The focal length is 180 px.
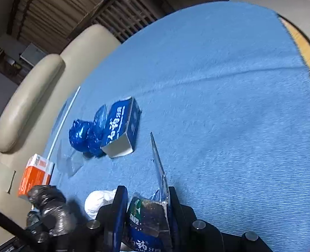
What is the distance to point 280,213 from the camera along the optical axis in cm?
10.3

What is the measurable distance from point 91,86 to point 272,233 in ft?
2.070

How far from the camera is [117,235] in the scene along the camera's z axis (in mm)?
70

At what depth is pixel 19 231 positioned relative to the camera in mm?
44

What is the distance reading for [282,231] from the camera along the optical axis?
9.2cm

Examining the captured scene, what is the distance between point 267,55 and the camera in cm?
19.5

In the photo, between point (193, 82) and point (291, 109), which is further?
point (193, 82)

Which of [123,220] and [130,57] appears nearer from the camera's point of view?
[123,220]

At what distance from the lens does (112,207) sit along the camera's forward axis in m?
0.087

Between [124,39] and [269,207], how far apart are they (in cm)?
242.8

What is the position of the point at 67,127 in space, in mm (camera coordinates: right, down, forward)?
(-288, 0, 534)

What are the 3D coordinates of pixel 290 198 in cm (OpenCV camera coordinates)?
(11.2, 5.4, 10.3)

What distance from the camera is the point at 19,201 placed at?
1.746 feet

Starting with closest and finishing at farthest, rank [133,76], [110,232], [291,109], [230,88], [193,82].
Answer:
[110,232] < [291,109] < [230,88] < [193,82] < [133,76]

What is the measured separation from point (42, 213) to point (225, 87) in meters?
0.289

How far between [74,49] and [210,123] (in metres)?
0.840

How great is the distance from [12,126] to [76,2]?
282.8 cm

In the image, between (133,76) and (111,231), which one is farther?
(133,76)

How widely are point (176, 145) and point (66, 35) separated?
384.0cm

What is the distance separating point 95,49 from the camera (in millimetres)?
848

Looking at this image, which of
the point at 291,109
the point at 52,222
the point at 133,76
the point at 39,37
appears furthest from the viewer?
the point at 39,37

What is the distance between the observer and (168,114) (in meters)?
0.256

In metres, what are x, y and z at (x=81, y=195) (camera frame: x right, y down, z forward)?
(-0.131, 0.123, 0.282)
